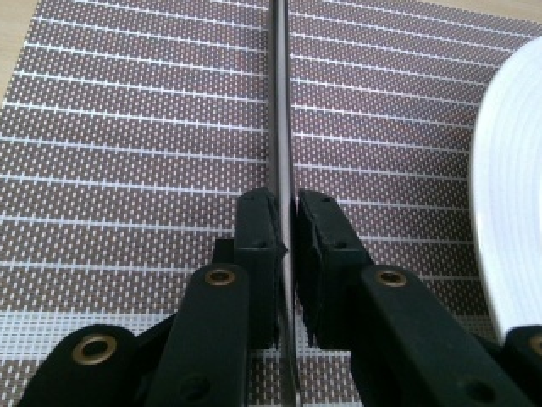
Input: distance pixel (476, 228) and pixel (441, 66)
(Unit: inches) Tell me briefly.
Output: Around 4.2in.
Input: Quick one: pixel (275, 151) nearer the lens than pixel (114, 21)? Return a boolean.
Output: true
Input: How far are pixel (114, 21) and pixel (31, 197) from each other? (Unit: inches) Tell me briefly.
Output: 3.0in or so.
Input: What's the front-to-back distance from pixel (33, 360) to pixel (441, 66), relative to the camera? (Unit: inches) Tell me briefly.
Output: Pixel (441, 66) is 3.2in farther back.
Input: Can you estimate how far pixel (143, 326) is from pixel (275, 151)? (Unit: inches) Tell me briefly.
Output: My estimate is 2.4in.
